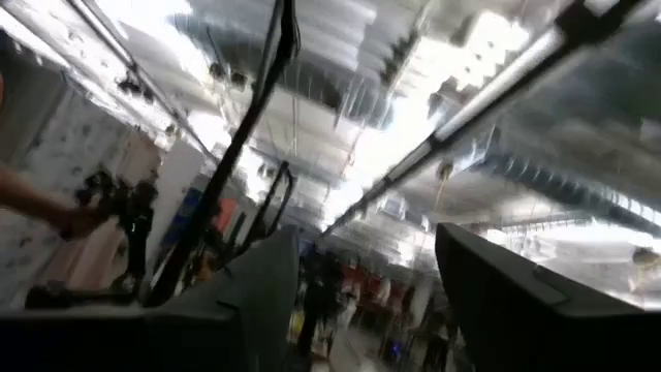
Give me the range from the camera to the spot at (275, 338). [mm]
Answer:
approx. 85 millimeters
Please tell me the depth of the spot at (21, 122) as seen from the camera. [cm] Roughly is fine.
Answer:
approx. 215 centimeters
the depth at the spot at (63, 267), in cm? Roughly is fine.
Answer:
approx. 278 centimeters
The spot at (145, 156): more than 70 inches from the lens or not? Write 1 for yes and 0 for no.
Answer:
1
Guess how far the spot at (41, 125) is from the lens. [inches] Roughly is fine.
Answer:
approx. 89 inches
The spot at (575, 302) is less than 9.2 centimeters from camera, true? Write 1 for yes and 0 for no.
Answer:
1
